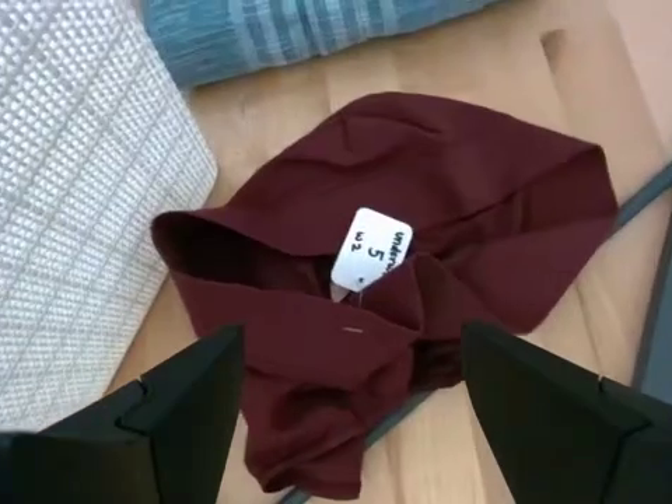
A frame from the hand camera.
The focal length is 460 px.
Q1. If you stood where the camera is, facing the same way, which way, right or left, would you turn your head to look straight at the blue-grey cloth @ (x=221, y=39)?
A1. Left.

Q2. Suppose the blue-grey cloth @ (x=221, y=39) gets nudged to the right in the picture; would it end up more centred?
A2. Yes.

